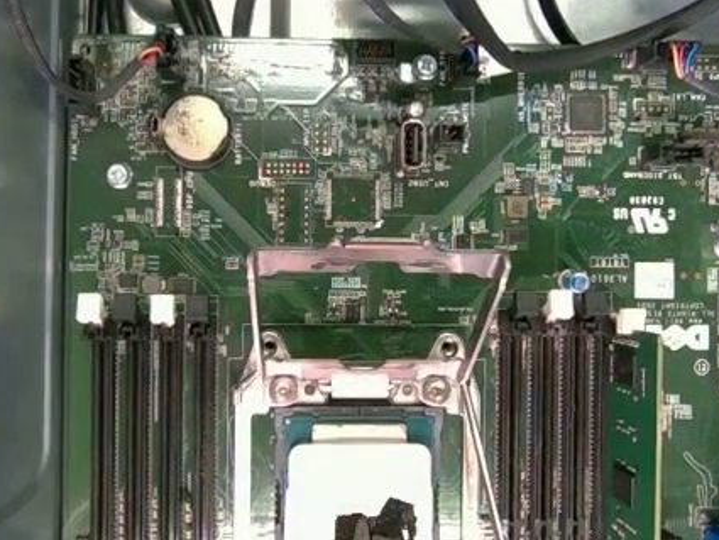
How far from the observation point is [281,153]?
0.210m

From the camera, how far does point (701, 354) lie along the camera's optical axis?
222 mm

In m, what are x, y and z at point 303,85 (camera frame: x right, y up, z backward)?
(-0.018, 0.058, -0.211)

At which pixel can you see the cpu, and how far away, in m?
(342, 479), 0.202 m

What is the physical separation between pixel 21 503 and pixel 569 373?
0.543ft

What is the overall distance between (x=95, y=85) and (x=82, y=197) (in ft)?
0.116

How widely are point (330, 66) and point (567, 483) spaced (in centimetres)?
15.1

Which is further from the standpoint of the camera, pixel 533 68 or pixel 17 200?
pixel 533 68

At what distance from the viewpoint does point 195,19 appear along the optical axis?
0.715 feet

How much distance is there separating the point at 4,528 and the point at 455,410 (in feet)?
0.432

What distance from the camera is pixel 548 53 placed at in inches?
8.14

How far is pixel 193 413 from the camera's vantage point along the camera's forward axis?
0.674 ft

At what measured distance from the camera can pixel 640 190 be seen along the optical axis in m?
0.220

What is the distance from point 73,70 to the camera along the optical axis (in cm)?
19.8

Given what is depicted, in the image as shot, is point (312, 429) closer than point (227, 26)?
Yes

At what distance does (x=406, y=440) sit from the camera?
207mm

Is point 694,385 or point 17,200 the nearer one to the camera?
point 17,200

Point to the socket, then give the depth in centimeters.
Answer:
(257, 512), 20.6 centimeters

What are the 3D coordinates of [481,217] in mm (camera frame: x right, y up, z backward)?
(39, 17, -215)
